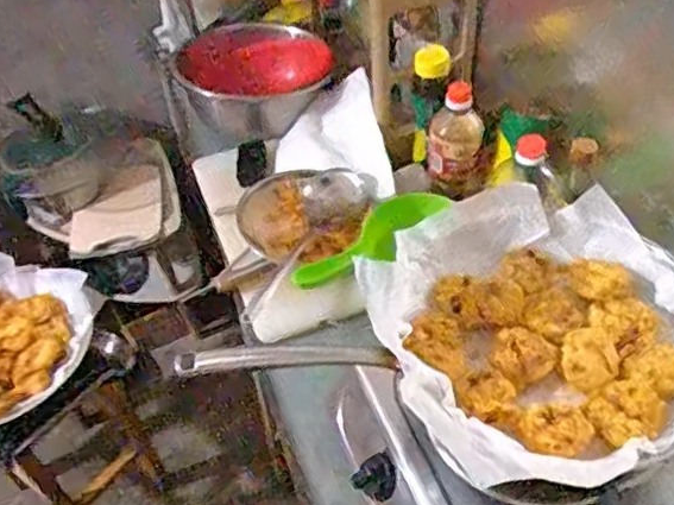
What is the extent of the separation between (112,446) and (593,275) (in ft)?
4.494

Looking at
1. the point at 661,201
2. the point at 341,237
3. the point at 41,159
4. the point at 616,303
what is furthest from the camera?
the point at 41,159

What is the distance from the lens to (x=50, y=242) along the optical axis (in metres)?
1.729

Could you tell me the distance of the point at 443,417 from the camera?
2.110ft

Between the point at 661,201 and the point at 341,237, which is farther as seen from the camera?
the point at 341,237

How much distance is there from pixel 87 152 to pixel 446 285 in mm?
1137

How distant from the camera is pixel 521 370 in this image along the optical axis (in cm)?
71.5

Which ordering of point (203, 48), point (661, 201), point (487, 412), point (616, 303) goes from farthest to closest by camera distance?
point (203, 48), point (661, 201), point (616, 303), point (487, 412)

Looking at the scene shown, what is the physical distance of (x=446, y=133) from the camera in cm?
101.0

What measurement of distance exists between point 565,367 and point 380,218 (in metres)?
0.396

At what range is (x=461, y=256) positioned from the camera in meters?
0.820

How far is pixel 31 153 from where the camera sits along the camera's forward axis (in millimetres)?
1626

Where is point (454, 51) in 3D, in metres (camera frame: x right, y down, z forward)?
(0.203, -0.345, 1.196)

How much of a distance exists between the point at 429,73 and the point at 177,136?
70.5 cm

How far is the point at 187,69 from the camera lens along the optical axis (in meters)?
1.496

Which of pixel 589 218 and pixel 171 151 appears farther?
pixel 171 151

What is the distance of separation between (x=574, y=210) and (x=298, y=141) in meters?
0.706

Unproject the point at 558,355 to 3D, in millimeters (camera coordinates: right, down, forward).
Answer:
(231, 108, 715)

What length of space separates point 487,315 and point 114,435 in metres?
1.282

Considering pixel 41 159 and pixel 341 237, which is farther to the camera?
pixel 41 159

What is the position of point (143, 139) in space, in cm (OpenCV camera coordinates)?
(-45.3, -26.4, 162.9)

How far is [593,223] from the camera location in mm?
795

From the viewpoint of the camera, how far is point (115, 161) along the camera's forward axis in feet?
5.455
